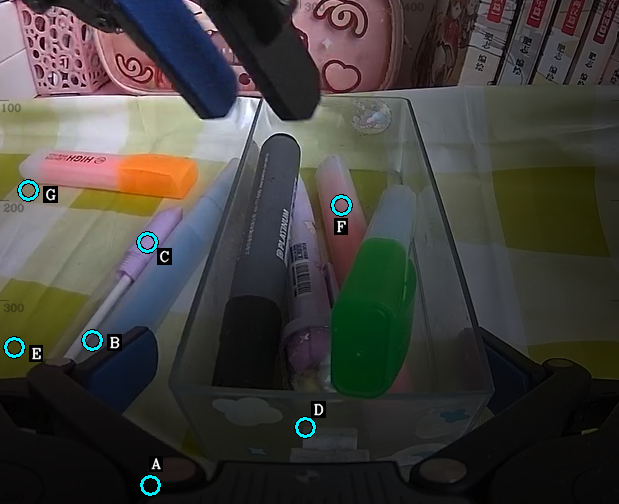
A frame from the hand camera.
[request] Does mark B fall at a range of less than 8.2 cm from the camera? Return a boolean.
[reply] False
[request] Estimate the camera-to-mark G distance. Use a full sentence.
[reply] Mark G is at a depth of 24.0 cm.
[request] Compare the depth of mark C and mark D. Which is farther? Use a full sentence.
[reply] As for mark C and mark D, the farther away is mark C.
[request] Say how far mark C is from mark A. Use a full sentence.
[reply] The straight-line distance between mark C and mark A is 14.5 cm.
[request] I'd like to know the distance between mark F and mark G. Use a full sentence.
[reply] The estimated distance from mark G to mark F is 19.1 cm.
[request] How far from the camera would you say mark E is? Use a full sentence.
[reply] Mark E appears at a camera distance of 15.5 cm.
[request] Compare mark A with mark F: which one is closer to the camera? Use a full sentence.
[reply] Checking mark A against mark F, the one with less depth is mark A.
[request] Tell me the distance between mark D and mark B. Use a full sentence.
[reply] Between mark D and mark B, the distance is 9.1 cm.
